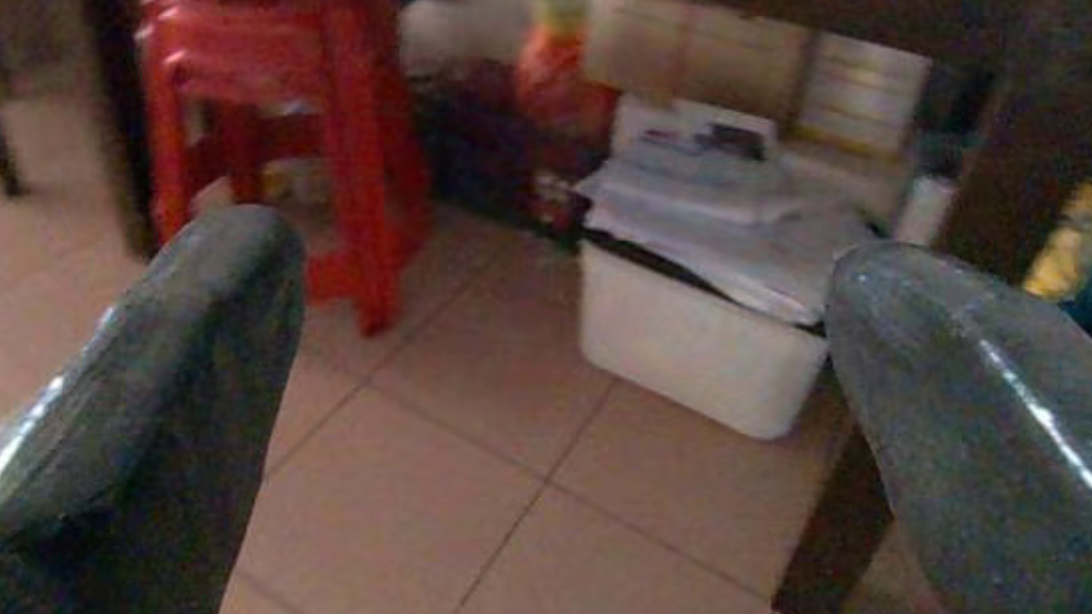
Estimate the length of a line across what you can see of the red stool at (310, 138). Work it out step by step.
Physical size ≈ 33.4 cm
Edges: (150, 155), (412, 128)
Apparent size = √((412 - 150)² + (155 - 128)²) = 263 px
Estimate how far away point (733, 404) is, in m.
1.025
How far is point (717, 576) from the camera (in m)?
0.876
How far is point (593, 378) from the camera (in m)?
1.105
